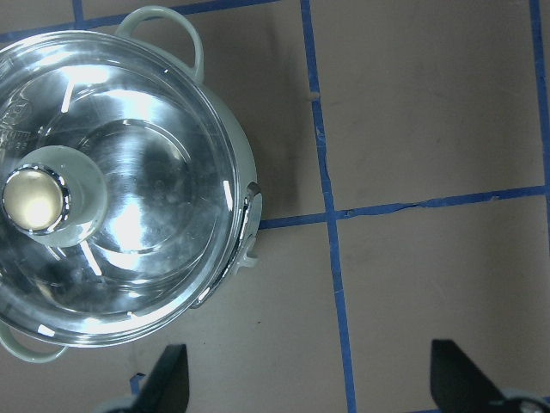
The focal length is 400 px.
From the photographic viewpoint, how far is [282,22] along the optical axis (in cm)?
42.0

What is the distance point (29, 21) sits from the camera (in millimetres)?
430

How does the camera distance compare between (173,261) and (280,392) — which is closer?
(173,261)

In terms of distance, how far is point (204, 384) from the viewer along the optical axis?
0.456 metres

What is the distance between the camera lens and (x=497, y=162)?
425 mm

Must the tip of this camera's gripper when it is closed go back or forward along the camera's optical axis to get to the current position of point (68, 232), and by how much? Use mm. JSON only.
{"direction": "forward", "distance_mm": 107}

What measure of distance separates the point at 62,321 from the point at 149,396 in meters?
0.248

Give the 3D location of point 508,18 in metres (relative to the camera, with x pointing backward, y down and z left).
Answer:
(-0.412, -0.195, -0.240)

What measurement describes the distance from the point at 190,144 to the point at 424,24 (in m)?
0.277

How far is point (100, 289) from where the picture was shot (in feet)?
1.086

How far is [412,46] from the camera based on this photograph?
1.371 ft

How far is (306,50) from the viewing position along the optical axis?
1.384 ft

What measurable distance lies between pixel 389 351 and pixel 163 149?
1.061 feet

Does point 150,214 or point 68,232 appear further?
point 150,214

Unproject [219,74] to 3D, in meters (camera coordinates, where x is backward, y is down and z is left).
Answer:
(-0.427, -0.141, 0.061)

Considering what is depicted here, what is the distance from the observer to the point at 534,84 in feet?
1.368

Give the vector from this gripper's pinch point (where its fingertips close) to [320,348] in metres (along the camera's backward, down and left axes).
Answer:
(-0.288, 0.101, -0.037)

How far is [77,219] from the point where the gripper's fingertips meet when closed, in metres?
0.182

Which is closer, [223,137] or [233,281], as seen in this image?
[223,137]

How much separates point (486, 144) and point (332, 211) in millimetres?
178

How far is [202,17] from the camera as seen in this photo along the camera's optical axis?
0.423 meters

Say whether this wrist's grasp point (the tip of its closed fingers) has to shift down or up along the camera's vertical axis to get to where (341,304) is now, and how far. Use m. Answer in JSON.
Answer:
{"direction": "down", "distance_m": 0.050}

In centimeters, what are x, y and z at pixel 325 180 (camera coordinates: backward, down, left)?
(-43.3, -2.9, -5.2)

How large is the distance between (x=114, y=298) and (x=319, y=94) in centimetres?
28.1

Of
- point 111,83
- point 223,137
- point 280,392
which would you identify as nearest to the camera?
point 223,137

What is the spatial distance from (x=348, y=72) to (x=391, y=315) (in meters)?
0.267

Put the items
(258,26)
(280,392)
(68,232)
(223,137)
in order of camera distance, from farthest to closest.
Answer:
(280,392) > (258,26) > (223,137) > (68,232)
